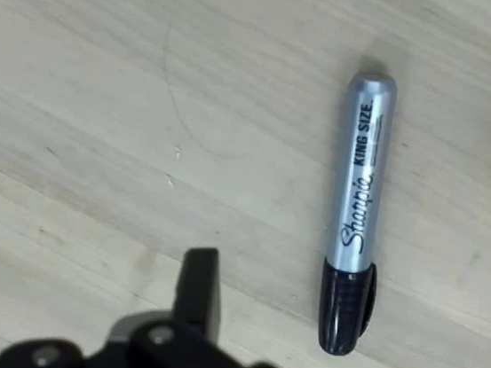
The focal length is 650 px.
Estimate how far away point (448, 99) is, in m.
0.286
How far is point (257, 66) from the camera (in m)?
0.292
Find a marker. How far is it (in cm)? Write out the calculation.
Position in the image: (371, 94)
Edge pixels: (333, 211), (377, 216)
Size in the image = sqrt((377 - 333)**2 + (216 - 211)**2) = 44 px
Physical size ~ 2.0 cm
Depth = focal length * physical size / size in the image = 650 * 2.0 / 44 = 29.5 cm
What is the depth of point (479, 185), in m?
0.300
